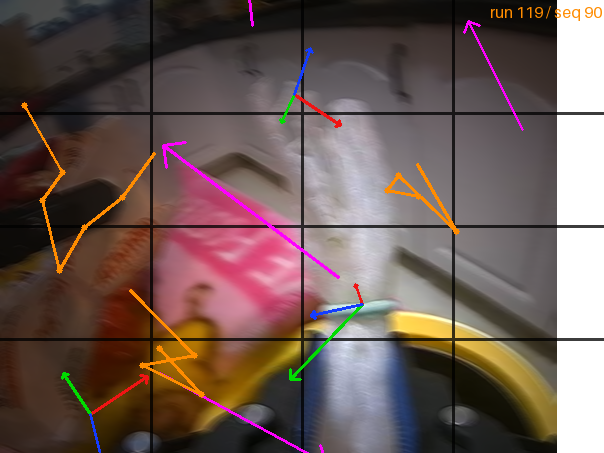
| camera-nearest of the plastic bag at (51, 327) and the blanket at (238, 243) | the plastic bag |
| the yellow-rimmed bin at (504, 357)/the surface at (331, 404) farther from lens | the yellow-rimmed bin at (504, 357) |
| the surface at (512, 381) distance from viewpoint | 21.1 centimetres |
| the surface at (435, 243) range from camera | 83.9 centimetres |
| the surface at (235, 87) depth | 148.6 centimetres |
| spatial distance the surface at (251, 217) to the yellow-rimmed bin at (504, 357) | 27.7 centimetres |
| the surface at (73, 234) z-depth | 13.2 centimetres |
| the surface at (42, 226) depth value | 11.8 centimetres |
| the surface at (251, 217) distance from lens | 39.1 centimetres |
